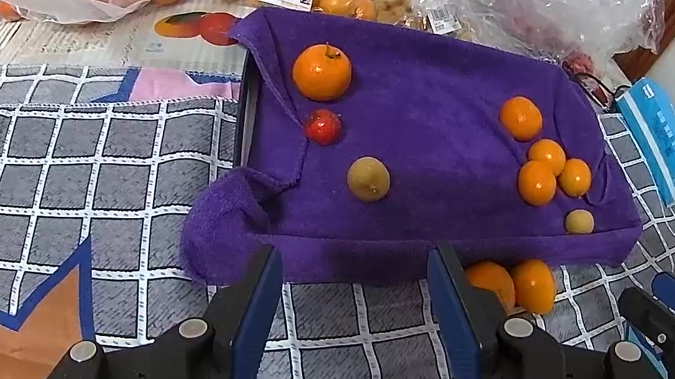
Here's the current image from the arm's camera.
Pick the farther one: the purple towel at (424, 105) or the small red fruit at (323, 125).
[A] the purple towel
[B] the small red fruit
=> [A]
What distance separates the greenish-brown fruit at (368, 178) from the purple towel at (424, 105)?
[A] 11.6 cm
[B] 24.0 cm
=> [A]
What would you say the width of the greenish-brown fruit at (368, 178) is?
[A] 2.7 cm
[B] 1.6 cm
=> [A]
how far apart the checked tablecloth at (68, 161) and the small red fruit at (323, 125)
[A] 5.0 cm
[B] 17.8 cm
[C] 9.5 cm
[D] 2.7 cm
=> [B]
